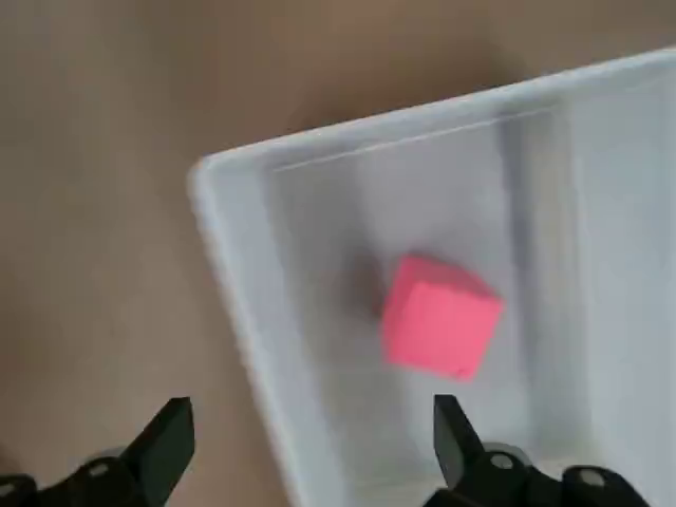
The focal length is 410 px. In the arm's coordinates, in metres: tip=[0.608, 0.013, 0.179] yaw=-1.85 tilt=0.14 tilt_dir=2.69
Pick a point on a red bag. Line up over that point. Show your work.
Red bag: pixel (439, 316)
Where the gripper would land: (334, 271)
Gap right in the image ≈ 0.070 m
Gap up in the image ≈ -0.010 m
Image right, in the arm's axes = (cos(yaw), sin(yaw)) = (cos(-1.85), sin(-1.85)) = (-0.276, -0.961)
Image up, in the arm's axes = (-sin(yaw), cos(yaw)) = (0.961, -0.276)
Move = gap right · image right + gap up · image up = 0.070 · (-0.276, -0.961) + (-0.010) · (0.961, -0.276) = (-0.029, -0.065) m
Target = tip + move = (0.608, 0.013) + (-0.029, -0.065) = (0.579, -0.052) m
Distance to move = √((-0.029)² + (-0.065)²) = 0.071 m
Lined up before the move (within 0.02 m)? 0.071 ≥ 0.02, so no
